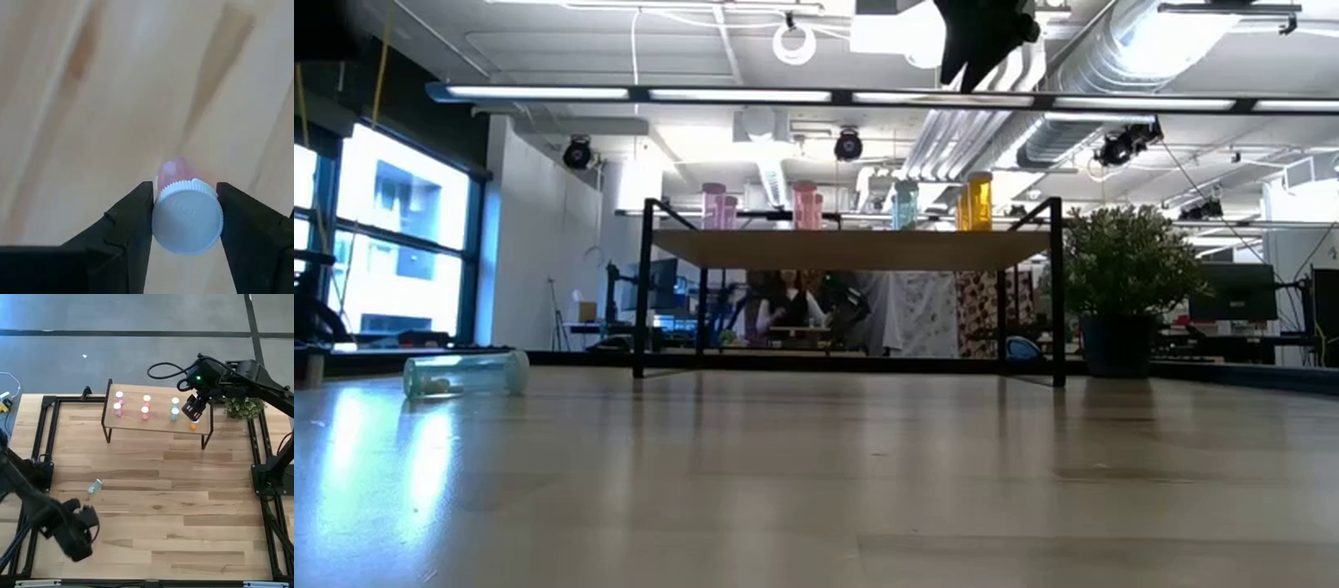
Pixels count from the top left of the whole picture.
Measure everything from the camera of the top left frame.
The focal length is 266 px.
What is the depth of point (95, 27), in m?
0.200
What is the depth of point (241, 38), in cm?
22.2
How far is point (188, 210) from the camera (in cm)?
8.9
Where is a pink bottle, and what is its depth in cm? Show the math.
Position in the image: (184, 214)
Endpoints: (154, 206), (220, 206)
Size in pixels = 220 − 154 = 66 px
Real size ≈ 2.2 cm
Distance from the camera = focal length × real size / size in pixels = 266 × 2.2 / 66 = 8.9 cm
